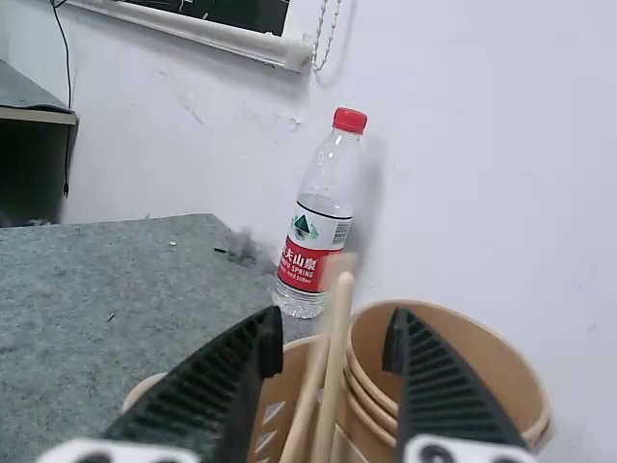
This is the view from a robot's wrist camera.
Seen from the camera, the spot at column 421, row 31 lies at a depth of 397mm.
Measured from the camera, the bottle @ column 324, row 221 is 419mm away.
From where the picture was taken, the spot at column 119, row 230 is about 535mm away.
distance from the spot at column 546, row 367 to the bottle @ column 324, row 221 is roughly 222mm
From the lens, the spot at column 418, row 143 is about 410mm away.
